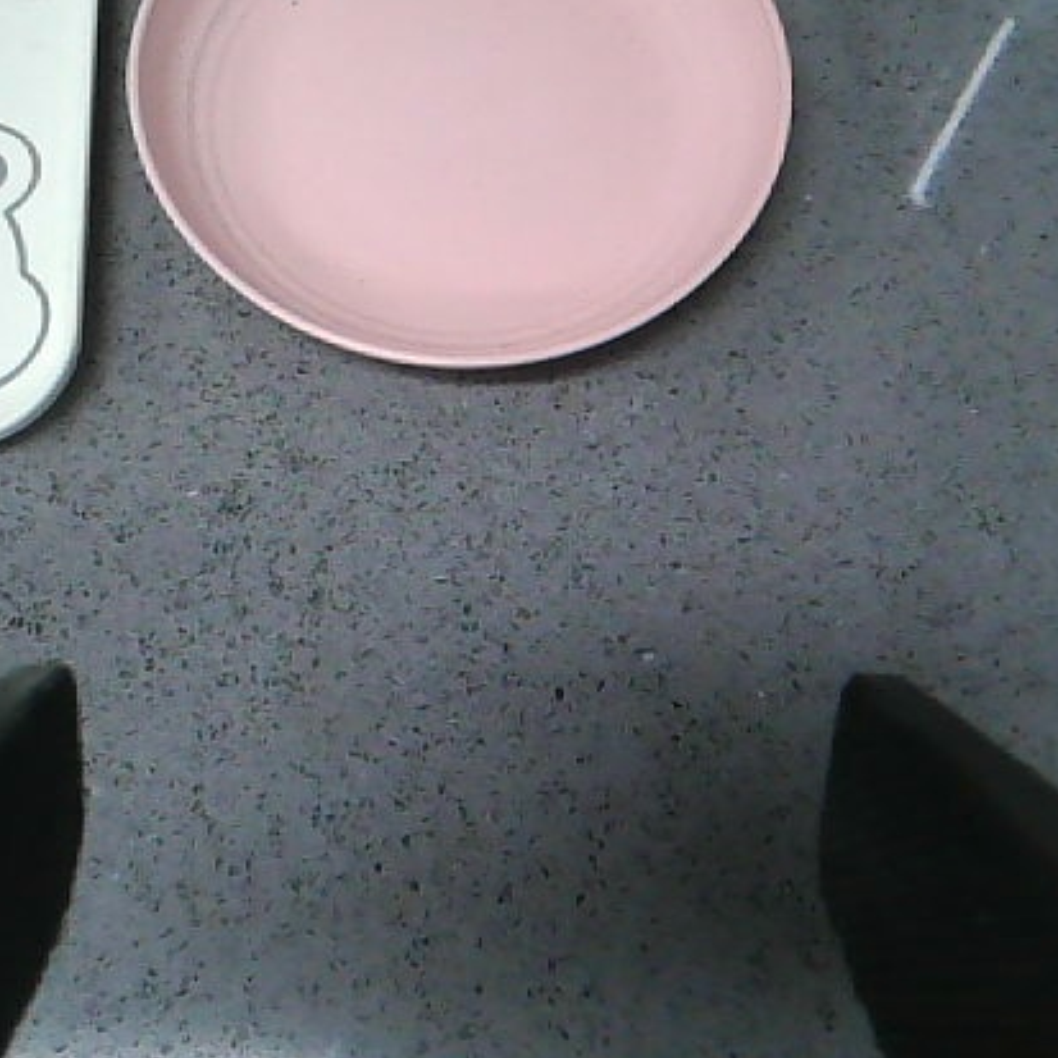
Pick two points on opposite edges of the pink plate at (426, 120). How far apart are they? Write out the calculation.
Real size ≈ 19.4 cm
Endpoints: (134, 120), (787, 120)
Size in the image = 787 - 134 = 653 px
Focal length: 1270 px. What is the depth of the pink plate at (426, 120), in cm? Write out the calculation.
Depth = focal length * real size / size in the image = 1270 * 19.4 / 653 = 37.7 cm
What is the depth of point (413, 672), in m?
0.344
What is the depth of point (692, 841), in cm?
33.0
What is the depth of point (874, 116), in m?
0.415
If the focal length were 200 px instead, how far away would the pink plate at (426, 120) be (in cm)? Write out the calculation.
Depth = focal length * real size / size in the image = 200 * 19.4 / 653 = 5.9 cm
